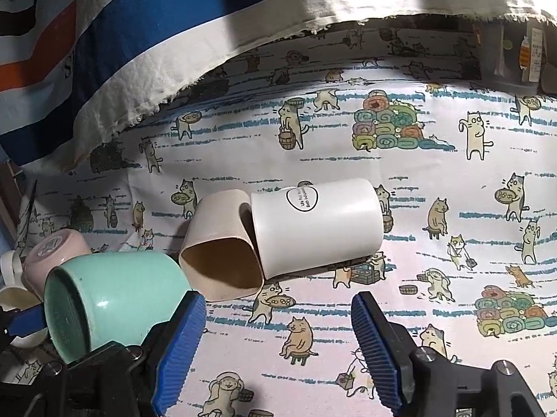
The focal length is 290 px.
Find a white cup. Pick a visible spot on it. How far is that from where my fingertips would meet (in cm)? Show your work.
Where the fingertips would meet: pixel (282, 300), depth ≈ 12.9 cm
White cup: pixel (306, 227), depth ≈ 23.5 cm
Ahead = object depth - fingertip depth = 23.5 - 12.9 = 10.6 cm
Right of the fingertips ≈ 2.1 cm
Down from the fingertips ≈ -3.1 cm
Distance = √(ahead² + right² + down²) = √(10.6² + 2.1² + (-3.1)²) = 11.2 cm
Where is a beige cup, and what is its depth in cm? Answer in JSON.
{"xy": [220, 263], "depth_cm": 28.6}
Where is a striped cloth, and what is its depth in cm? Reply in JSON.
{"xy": [83, 15], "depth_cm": 17.6}
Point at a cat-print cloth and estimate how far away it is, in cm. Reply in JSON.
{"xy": [496, 188], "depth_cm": 24.3}
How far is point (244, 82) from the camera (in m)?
0.371
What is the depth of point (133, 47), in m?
0.186
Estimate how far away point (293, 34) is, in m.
0.206
